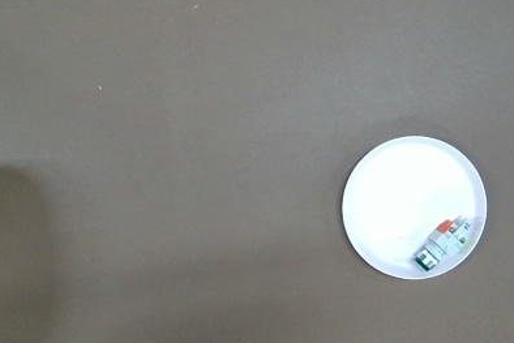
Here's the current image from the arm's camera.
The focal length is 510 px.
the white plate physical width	184 millimeters.
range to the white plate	658 millimeters.
